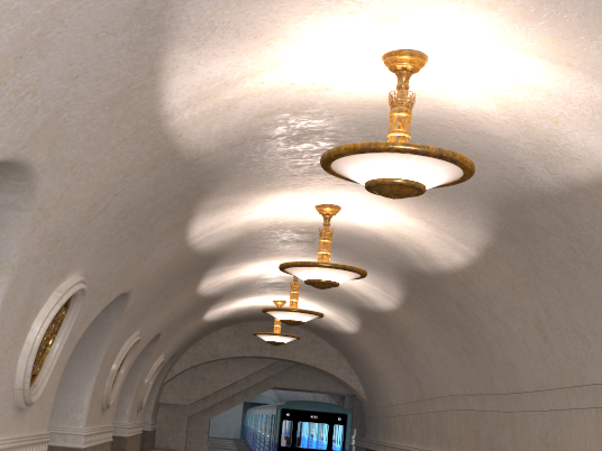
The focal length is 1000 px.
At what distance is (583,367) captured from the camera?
10.1 m

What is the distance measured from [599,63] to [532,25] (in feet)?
1.63

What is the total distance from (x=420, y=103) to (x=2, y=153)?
3505 mm

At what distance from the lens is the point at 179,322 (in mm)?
18306

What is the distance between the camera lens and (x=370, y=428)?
83.3ft

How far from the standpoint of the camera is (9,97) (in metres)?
4.70

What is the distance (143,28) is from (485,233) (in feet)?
19.1

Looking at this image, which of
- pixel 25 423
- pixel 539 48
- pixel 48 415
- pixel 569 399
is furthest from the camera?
pixel 569 399

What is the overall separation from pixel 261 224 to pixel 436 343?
15.4 feet

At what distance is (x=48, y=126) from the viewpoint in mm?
5385

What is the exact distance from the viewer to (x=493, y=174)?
8.63m

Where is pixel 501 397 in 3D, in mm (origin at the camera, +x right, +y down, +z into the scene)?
(2688, 2311, 13262)

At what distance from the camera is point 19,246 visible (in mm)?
6452

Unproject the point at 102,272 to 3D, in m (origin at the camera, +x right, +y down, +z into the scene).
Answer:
(-1.87, 0.44, 9.34)

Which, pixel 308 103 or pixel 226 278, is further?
pixel 226 278

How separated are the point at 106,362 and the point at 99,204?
5979 mm

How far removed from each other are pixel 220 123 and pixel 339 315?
13.3 metres

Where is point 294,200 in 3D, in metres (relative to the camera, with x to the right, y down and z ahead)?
(-0.07, -0.28, 11.06)

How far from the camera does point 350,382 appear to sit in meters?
25.4

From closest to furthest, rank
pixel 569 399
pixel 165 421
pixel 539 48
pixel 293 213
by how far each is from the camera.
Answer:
pixel 539 48
pixel 569 399
pixel 293 213
pixel 165 421

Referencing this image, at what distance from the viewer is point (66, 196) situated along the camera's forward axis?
662cm

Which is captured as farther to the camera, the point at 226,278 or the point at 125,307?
the point at 226,278

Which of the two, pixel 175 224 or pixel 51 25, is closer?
pixel 51 25
